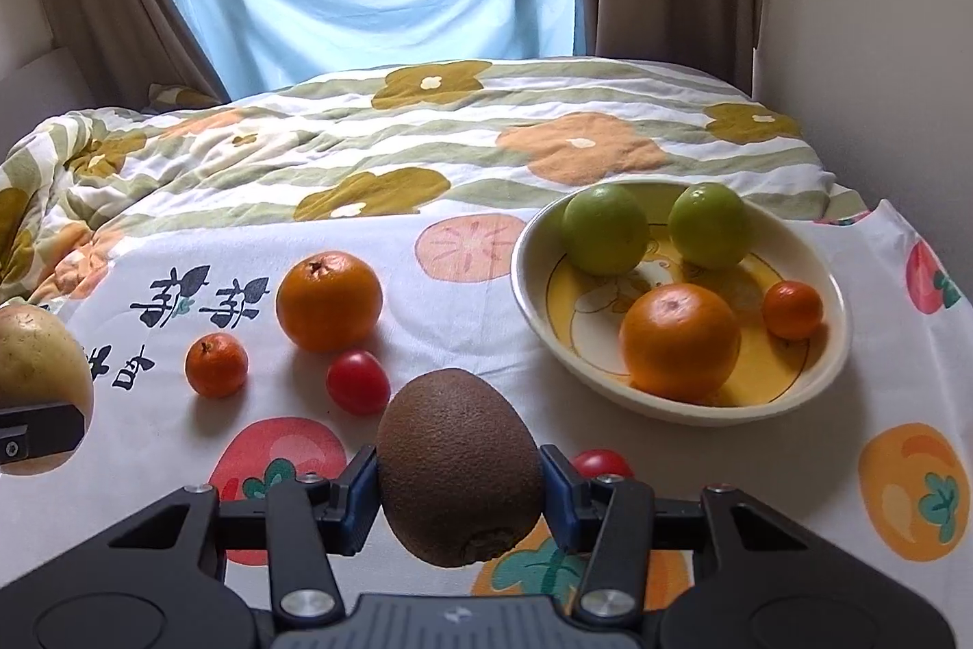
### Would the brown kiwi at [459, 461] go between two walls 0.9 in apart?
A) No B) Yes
A)

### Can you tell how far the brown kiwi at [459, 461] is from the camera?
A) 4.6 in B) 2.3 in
A)

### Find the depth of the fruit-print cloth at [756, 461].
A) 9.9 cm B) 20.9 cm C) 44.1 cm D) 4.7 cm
B)

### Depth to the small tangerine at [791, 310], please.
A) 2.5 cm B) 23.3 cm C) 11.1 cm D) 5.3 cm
B)

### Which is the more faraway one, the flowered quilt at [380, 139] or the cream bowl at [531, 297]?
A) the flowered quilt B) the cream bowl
A)

